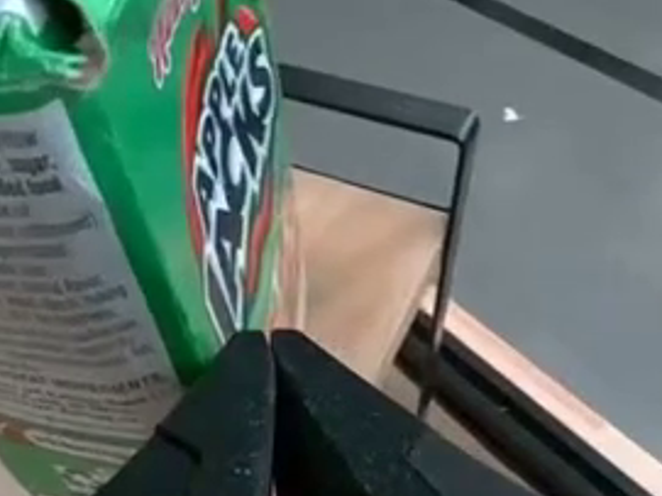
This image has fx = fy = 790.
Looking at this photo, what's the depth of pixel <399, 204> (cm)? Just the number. 21.6
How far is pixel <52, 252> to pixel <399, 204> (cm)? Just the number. 14.6
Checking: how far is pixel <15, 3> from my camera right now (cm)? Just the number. 6.2
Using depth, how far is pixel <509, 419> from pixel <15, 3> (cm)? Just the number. 29.2
